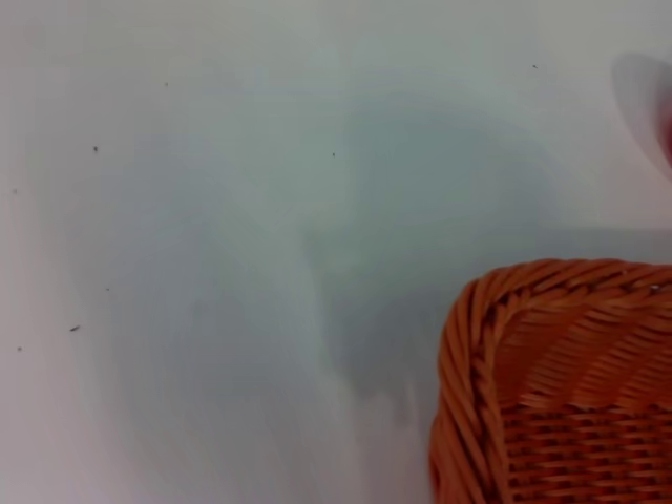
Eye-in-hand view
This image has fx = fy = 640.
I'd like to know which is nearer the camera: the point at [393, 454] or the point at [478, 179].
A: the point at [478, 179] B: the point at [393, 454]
B
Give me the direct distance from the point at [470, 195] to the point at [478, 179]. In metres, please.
0.011 meters
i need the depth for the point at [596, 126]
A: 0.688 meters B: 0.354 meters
B
